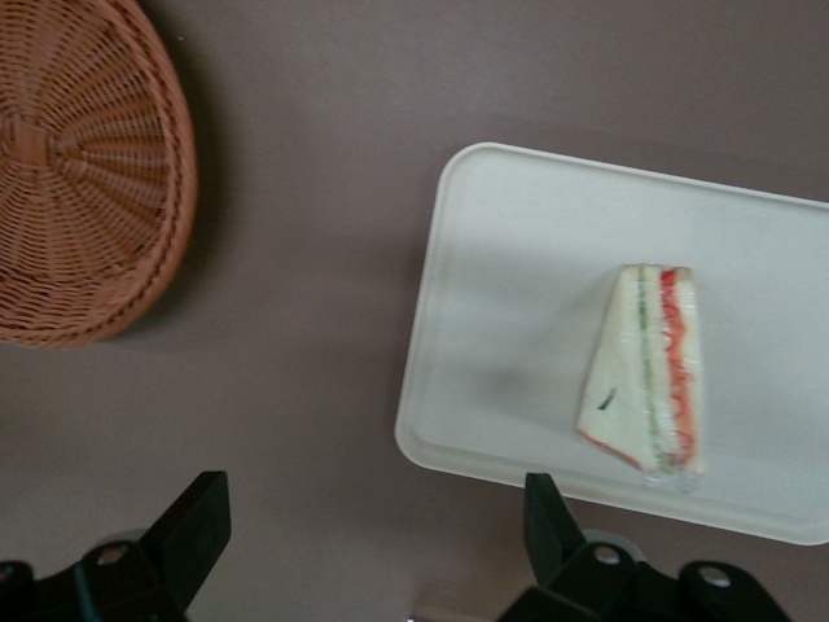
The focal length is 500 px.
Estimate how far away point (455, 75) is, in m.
0.342
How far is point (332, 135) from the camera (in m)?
0.362
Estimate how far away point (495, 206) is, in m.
0.365
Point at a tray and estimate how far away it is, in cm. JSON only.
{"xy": [518, 259], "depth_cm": 37.5}
